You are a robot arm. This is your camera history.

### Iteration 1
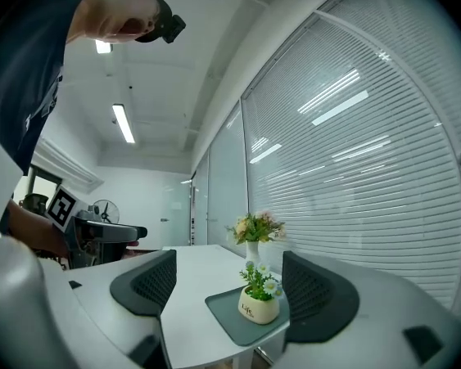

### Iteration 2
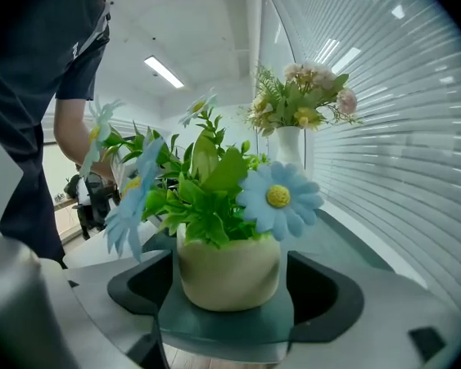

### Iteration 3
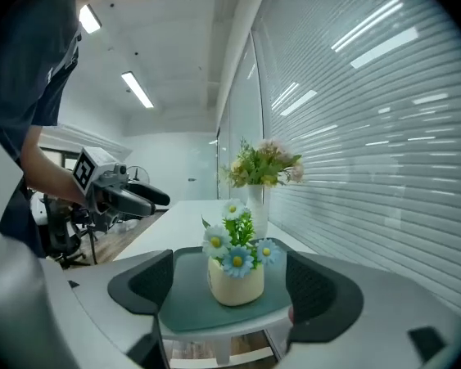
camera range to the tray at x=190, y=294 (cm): 16.6
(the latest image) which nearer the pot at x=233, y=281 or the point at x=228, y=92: pot at x=233, y=281
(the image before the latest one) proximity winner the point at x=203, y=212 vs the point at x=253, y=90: point at x=203, y=212
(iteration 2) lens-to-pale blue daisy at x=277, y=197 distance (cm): 7.0
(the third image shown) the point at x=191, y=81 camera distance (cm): 191.9
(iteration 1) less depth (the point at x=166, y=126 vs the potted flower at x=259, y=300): potted flower at x=259, y=300
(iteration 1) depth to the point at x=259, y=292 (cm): 24.0
